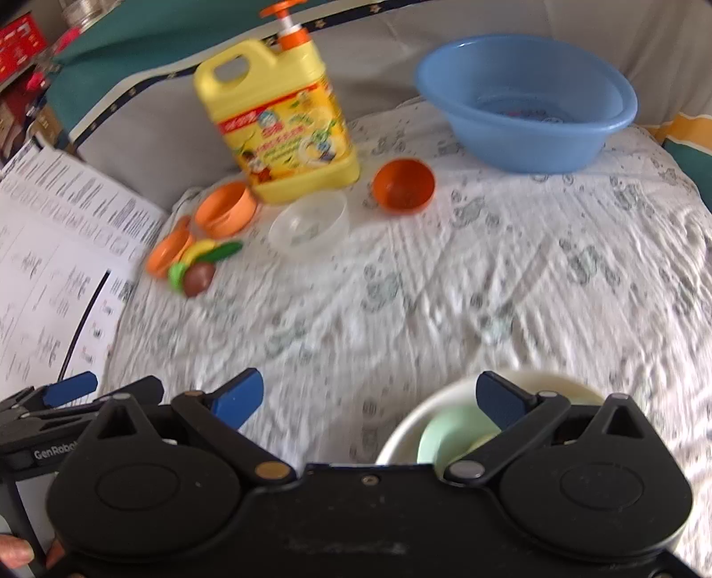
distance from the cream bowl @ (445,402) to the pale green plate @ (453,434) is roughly 2 cm
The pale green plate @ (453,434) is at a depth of 20 cm.
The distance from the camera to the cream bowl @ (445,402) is 21 cm.
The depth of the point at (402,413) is 24 cm.
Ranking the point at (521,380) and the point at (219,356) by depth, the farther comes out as the point at (219,356).
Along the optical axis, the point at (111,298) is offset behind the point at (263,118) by 13 cm.
